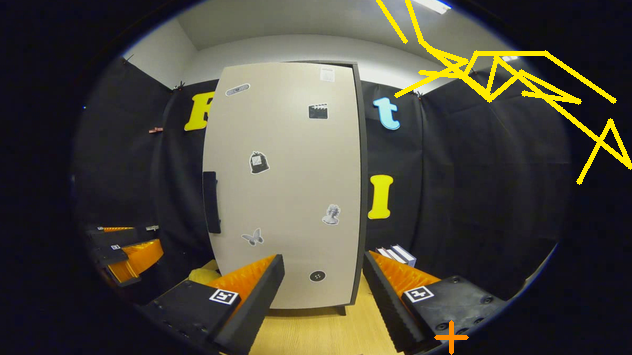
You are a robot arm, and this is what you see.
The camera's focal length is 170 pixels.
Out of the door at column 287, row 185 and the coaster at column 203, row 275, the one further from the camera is the coaster.
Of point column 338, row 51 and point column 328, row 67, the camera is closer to point column 328, row 67.
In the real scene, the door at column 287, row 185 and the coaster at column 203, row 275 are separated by 228 mm, point to point.
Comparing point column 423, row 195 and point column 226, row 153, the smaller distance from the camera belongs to point column 226, row 153.
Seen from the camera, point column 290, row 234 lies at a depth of 123 mm.
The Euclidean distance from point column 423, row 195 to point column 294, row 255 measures 362 mm.
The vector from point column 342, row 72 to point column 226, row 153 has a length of 131 mm.
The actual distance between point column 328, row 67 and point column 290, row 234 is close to 171 mm.
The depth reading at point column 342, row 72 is 129 mm.
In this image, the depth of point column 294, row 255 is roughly 123 mm.
